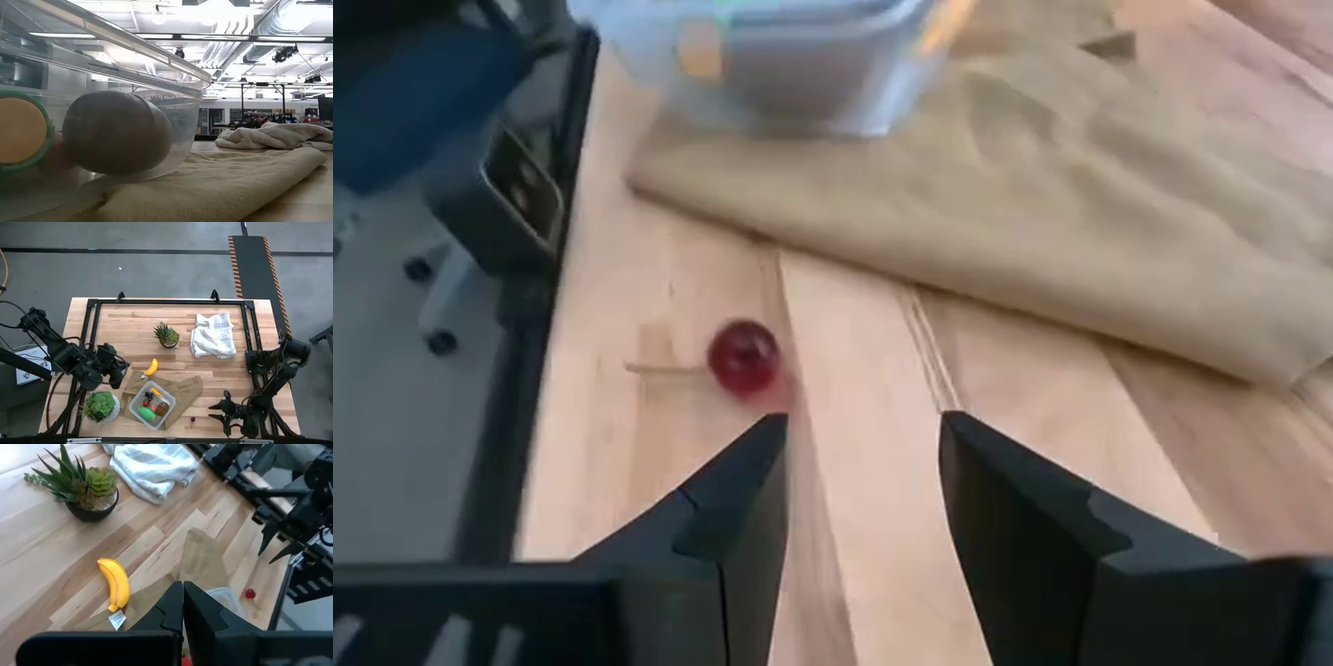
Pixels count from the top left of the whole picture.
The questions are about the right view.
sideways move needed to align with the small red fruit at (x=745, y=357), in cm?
I'd say 3.2 centimetres to the left.

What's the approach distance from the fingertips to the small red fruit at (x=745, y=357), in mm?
75 millimetres along the approach axis.

